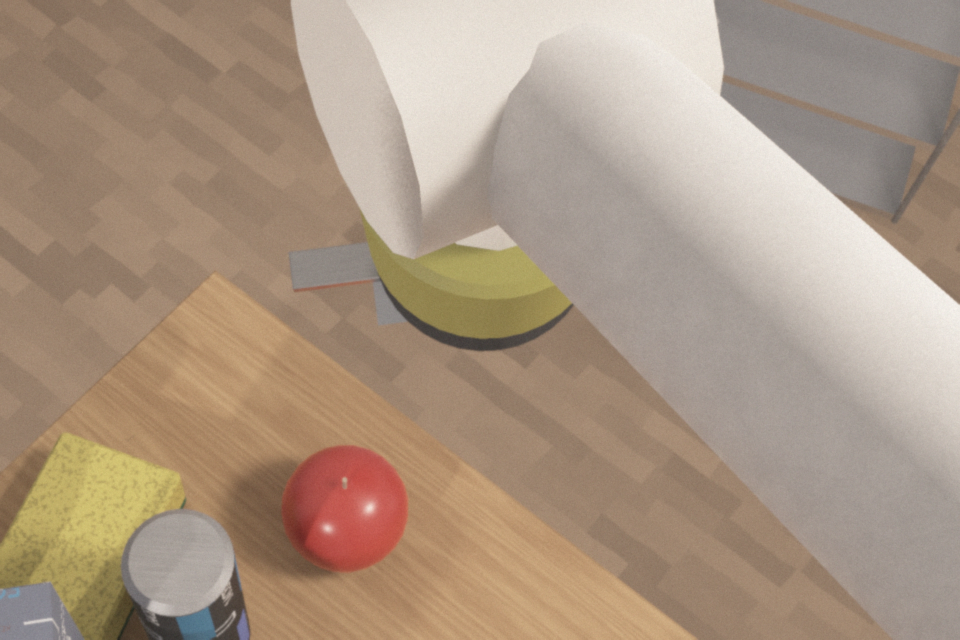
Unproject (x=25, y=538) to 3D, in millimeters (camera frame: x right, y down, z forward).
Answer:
(-246, 118, 783)

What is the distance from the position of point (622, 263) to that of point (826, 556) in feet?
0.195

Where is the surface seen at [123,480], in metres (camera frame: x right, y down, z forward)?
(-0.198, 0.089, 0.803)

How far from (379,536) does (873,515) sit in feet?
1.912

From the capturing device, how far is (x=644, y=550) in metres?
1.689

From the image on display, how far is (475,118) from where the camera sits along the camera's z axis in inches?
10.35

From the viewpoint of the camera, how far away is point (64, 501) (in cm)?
79.5

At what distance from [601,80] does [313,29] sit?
6.4cm

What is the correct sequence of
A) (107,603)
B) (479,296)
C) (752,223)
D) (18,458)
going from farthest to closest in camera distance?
(18,458)
(107,603)
(479,296)
(752,223)

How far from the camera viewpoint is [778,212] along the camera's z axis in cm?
24.1

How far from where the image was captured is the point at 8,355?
5.722 ft

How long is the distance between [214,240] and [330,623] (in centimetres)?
109.4

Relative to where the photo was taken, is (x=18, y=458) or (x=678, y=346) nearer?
(x=678, y=346)

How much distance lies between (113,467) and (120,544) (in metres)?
0.046

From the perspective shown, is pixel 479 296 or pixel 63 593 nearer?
pixel 479 296

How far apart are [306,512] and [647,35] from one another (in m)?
0.548

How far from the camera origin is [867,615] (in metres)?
1.673

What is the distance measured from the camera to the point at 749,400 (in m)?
0.234

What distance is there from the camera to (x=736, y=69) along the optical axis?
71.65 inches

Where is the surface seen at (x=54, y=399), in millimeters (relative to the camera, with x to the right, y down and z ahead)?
(-507, 95, 1722)

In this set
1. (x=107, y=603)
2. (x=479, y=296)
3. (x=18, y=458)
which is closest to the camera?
(x=479, y=296)

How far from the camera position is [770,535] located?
171.0cm
